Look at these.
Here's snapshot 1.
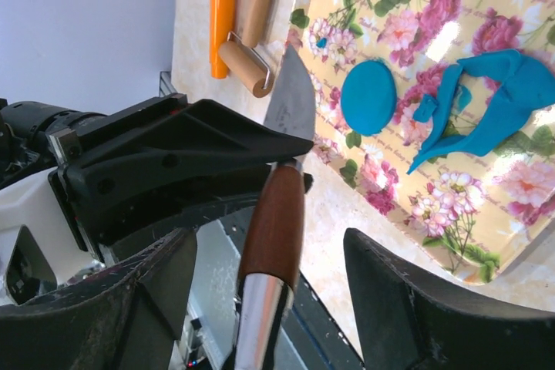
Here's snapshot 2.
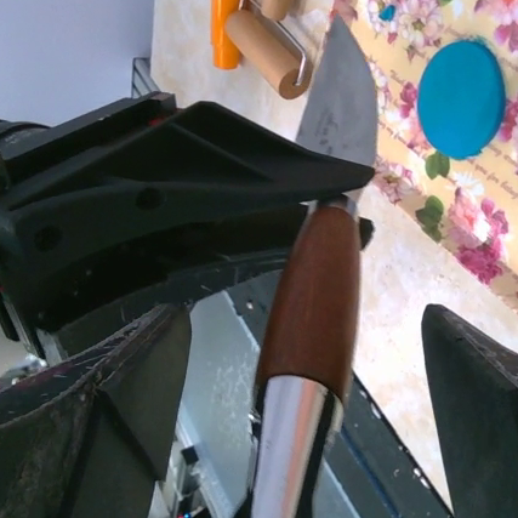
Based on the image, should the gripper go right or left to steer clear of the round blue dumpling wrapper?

Left

